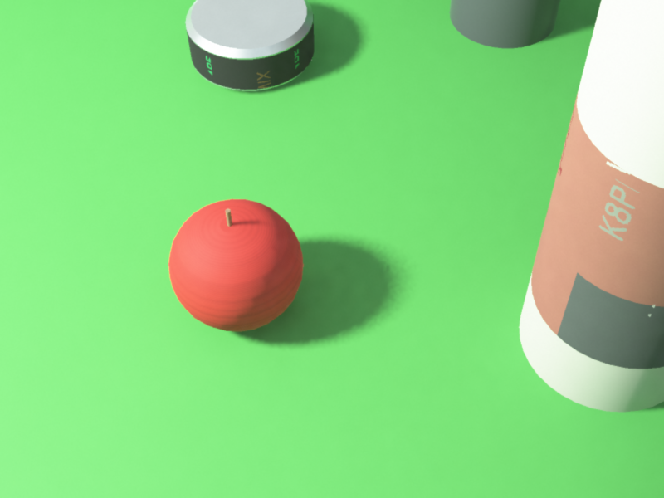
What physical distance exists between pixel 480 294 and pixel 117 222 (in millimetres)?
213

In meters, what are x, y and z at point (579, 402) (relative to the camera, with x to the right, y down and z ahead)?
(0.122, 0.076, 0.441)

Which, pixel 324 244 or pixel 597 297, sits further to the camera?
pixel 324 244

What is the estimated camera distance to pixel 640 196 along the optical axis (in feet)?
1.085

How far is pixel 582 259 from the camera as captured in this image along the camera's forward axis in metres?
0.375

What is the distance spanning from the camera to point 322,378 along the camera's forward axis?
454mm

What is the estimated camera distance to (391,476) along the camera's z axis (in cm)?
41.9

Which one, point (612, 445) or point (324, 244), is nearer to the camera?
point (612, 445)

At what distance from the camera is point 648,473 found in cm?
41.8

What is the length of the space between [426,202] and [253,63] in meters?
0.146

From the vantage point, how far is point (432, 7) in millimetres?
650

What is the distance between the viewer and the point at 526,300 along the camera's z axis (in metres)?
0.452

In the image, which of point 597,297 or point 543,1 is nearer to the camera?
point 597,297

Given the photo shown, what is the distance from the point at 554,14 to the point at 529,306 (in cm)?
26.5

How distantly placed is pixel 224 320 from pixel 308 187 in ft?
0.418

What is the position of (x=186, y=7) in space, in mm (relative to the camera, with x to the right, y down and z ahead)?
(-107, -177, 655)

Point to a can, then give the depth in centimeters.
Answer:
[251, 41], 57.2 centimeters

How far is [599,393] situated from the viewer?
1.408 ft
